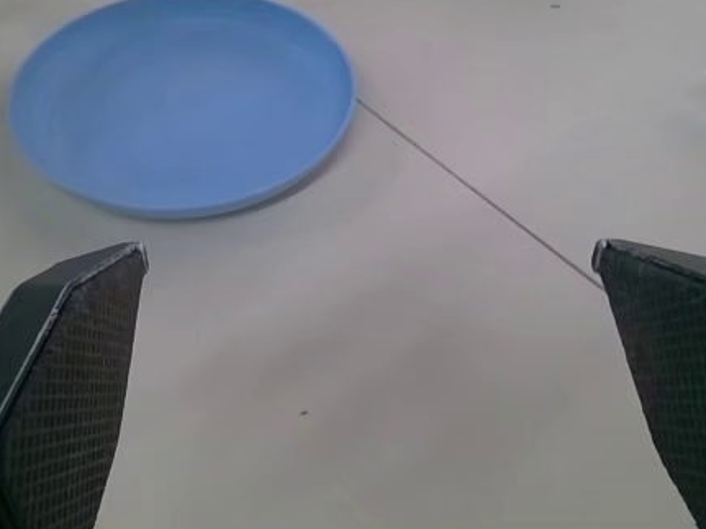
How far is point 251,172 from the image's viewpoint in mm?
344

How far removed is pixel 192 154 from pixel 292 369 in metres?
0.141

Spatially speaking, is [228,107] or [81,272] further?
[228,107]

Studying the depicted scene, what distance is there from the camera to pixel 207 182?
33.8 cm

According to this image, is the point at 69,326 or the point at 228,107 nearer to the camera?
the point at 69,326

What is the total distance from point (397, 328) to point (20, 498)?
0.251m

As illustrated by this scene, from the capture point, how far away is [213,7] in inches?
16.23

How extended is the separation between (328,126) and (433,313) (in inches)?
4.85

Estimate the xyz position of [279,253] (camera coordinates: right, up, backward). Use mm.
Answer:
(-37, 6, -325)

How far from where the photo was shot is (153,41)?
0.404m

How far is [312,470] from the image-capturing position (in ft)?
0.849

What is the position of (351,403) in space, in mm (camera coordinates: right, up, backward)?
(-1, -58, -279)

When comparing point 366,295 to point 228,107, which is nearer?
point 366,295

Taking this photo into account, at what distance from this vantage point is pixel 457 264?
0.336 m

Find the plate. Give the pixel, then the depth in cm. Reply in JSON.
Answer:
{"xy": [182, 100], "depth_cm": 38.2}

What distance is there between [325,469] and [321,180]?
0.162 meters

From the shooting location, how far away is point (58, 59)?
14.89 inches

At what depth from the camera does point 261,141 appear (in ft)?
1.185
